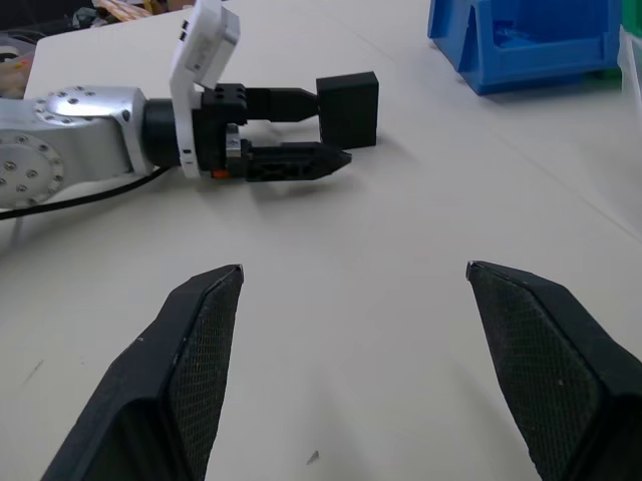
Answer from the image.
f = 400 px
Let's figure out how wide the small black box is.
46 mm.
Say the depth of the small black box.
303 mm.
